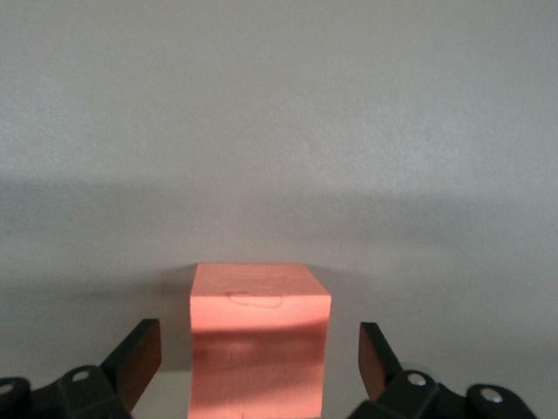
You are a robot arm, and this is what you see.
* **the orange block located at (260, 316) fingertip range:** 28 mm
